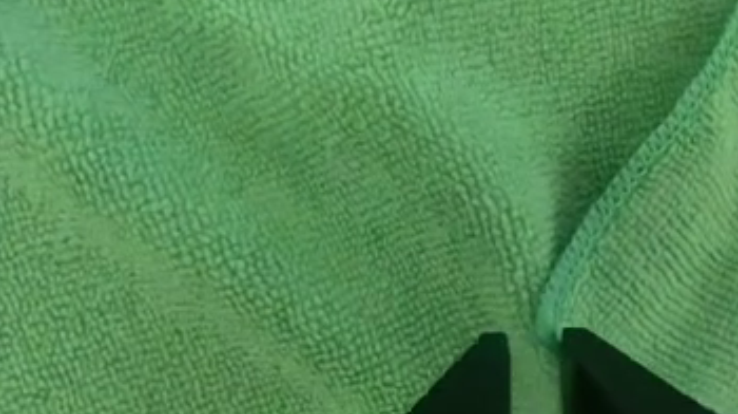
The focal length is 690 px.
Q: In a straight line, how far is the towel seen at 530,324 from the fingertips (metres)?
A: The separation between the fingertips and the towel seen at 530,324 measures 0.025 metres.
